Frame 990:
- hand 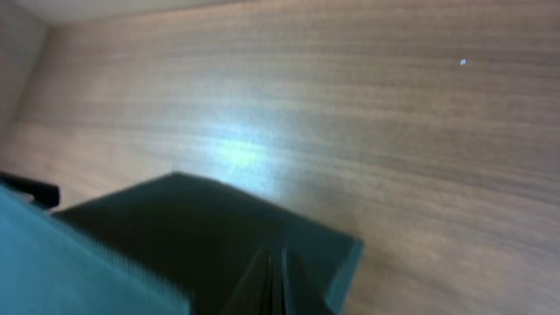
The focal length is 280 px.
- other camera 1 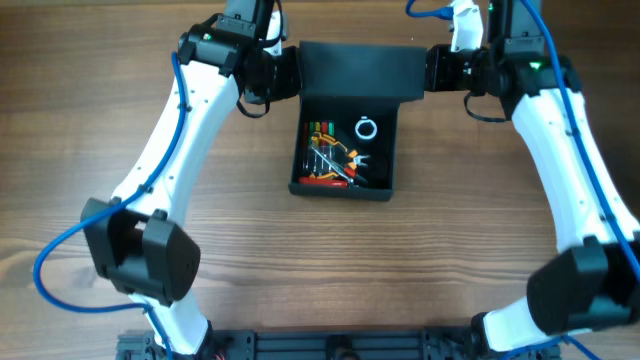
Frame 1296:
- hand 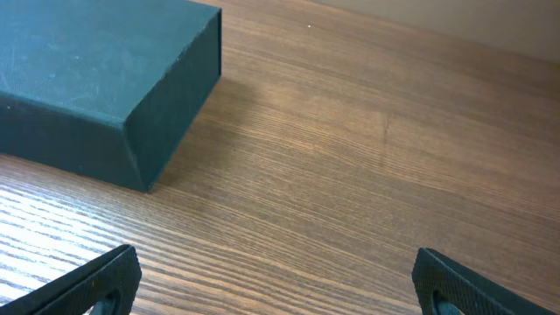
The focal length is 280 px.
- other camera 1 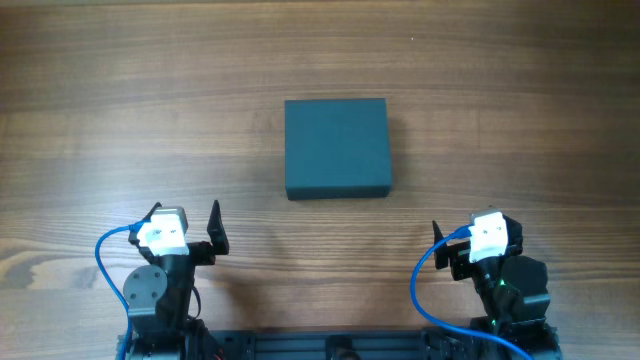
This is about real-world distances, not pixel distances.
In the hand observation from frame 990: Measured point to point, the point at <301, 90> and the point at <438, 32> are 0.170 metres apart.
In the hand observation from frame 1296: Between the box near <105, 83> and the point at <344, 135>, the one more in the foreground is the box near <105, 83>.
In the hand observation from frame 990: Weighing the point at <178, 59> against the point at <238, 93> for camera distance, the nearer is the point at <238, 93>.
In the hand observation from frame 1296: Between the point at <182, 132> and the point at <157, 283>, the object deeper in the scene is the point at <182, 132>.
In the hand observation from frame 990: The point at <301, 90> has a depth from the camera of 0.374 metres.
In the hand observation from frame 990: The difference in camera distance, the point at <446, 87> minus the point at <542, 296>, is 0.070 metres.
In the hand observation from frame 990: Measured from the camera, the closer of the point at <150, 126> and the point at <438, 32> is the point at <438, 32>.
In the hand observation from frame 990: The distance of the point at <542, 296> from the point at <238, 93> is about 0.391 metres.
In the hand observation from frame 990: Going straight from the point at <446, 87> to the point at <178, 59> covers 0.413 metres.
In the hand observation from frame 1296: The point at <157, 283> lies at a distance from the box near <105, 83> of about 0.143 metres.
